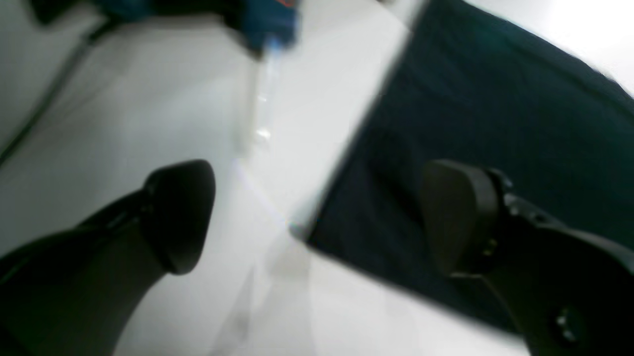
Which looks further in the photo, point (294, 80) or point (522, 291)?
point (294, 80)

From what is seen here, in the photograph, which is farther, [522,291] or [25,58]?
[25,58]

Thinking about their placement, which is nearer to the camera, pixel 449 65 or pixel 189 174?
pixel 189 174

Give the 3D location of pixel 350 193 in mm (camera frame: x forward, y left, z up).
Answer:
(229, -24, -10)

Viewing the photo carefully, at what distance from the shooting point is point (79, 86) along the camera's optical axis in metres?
0.229

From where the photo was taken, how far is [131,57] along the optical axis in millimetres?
245

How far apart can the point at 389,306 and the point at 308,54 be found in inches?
9.50

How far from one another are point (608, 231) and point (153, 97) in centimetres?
43.5

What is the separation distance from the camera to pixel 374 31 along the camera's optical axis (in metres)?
0.287

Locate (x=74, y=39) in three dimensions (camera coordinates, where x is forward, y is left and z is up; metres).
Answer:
(0.241, 0.227, 0.130)

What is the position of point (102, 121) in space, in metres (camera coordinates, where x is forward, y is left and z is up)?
(0.223, 0.184, 0.049)

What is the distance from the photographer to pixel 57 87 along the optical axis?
0.226m

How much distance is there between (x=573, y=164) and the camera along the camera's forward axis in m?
0.265

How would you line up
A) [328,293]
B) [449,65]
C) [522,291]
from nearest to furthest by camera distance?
[522,291], [328,293], [449,65]

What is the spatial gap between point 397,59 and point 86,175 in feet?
0.979

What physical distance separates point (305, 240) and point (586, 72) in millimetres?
360

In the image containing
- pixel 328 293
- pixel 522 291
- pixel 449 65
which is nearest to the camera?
pixel 522 291

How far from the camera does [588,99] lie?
0.286 m

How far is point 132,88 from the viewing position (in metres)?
0.235

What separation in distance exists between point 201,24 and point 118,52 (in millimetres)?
80

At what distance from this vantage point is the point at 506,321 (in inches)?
8.01

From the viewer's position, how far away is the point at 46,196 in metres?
0.200

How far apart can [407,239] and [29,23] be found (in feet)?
1.280
